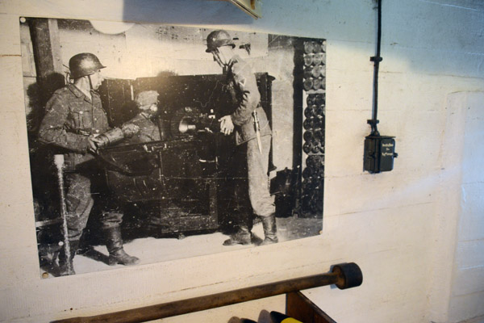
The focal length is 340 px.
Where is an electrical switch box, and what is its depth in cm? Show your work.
Position in the image: (379, 153)
Edges: (375, 172), (382, 136)
Size in the image = √((382 - 375)² + (172 - 136)²) = 37 px
Physical size ≈ 14.1 cm
Distance = focal length × physical size / size in the image = 340 × 14.1 / 37 = 129.6 cm
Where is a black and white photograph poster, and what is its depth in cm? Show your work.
Position in the image: (169, 140)
Edges: (29, 145), (324, 136)
Size in the image = √((324 - 29)² + (145 - 136)²) = 295 px
Physical size ≈ 94.2 cm
Distance = focal length × physical size / size in the image = 340 × 94.2 / 295 = 108.6 cm
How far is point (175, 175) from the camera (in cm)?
110.3
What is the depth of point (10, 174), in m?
0.970
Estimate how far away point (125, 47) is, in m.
1.026
